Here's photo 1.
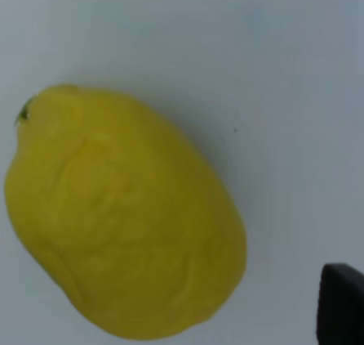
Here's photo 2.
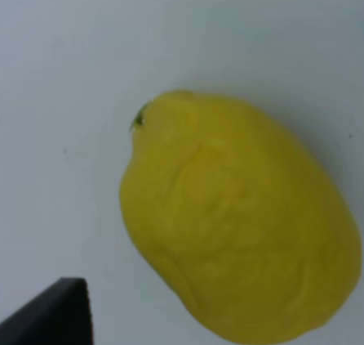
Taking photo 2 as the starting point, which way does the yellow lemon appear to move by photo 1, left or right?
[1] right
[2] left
[2]
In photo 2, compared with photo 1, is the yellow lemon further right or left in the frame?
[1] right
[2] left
[1]
